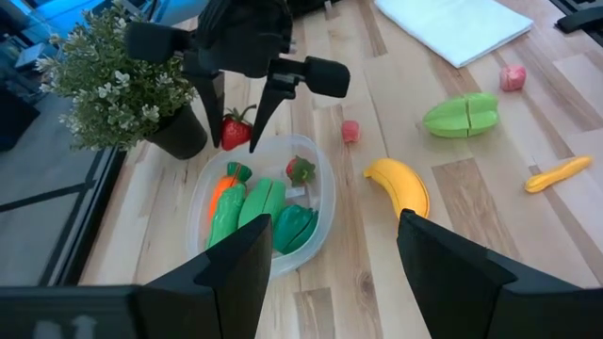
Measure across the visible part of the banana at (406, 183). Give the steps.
Real size ~ 3.6 cm
Endpoints: (390, 197), (417, 175)
Size in pixels = sqrt((417 - 390)**2 + (197 - 175)**2) = 35 px
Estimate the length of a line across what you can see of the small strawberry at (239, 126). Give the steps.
Real size ~ 2.9 cm
Endpoints: (222, 124), (252, 129)
Size in pixels = sqrt((252 - 222)**2 + (129 - 124)**2) = 30 px
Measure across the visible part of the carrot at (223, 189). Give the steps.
Real size ~ 6.6 cm
Endpoints: (209, 207), (243, 165)
Size in pixels = sqrt((243 - 209)**2 + (207 - 165)**2) = 54 px
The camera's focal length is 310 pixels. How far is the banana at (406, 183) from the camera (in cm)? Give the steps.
Depth = focal length * real size / size in pixels = 310 * 3.6 / 35 = 31.9 cm
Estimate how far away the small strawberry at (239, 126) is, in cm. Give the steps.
Depth = focal length * real size / size in pixels = 310 * 2.9 / 30 = 30.0 cm
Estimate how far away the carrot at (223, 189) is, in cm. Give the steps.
Depth = focal length * real size / size in pixels = 310 * 6.6 / 54 = 37.9 cm
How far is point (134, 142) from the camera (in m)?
0.387
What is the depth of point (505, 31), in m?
0.417
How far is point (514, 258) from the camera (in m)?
0.271
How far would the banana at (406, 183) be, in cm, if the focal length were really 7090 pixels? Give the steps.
Depth = focal length * real size / size in pixels = 7090 * 3.6 / 35 = 729.3 cm
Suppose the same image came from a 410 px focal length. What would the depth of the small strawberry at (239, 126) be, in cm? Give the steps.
Depth = focal length * real size / size in pixels = 410 * 2.9 / 30 = 39.6 cm
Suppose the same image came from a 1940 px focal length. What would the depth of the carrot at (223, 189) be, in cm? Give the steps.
Depth = focal length * real size / size in pixels = 1940 * 6.6 / 54 = 237.1 cm
